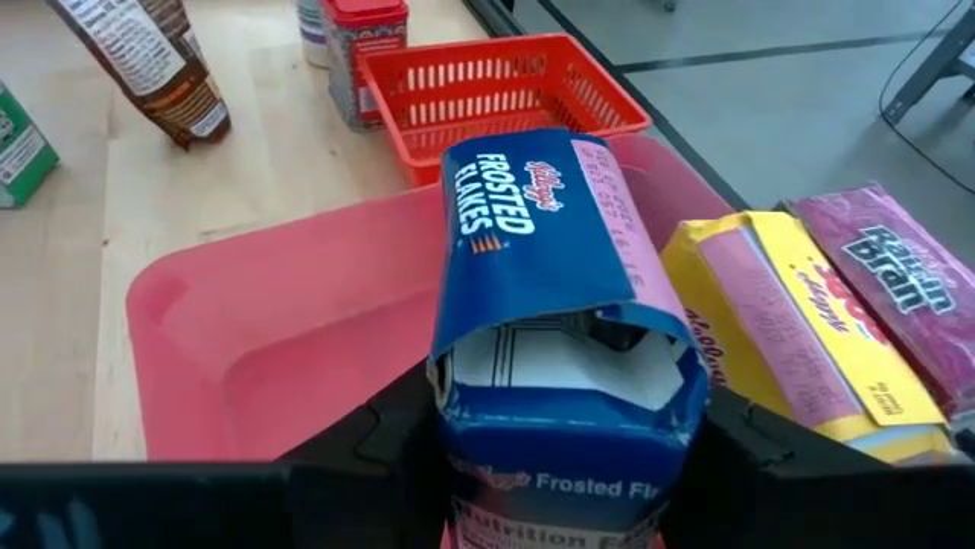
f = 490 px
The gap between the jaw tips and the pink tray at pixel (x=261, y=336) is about 17 cm.
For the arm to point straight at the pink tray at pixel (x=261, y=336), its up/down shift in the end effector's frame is 5 cm down.
